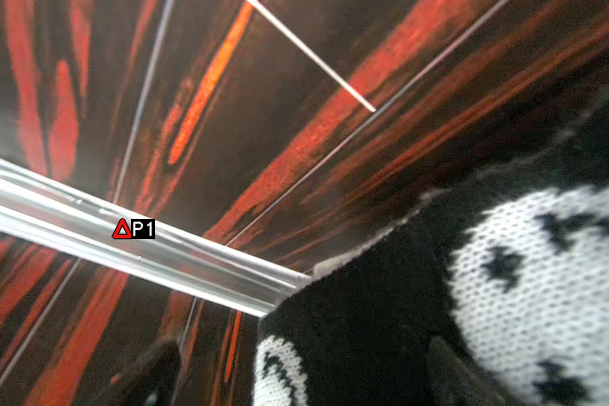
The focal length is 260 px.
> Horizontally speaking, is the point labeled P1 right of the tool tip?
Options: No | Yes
No
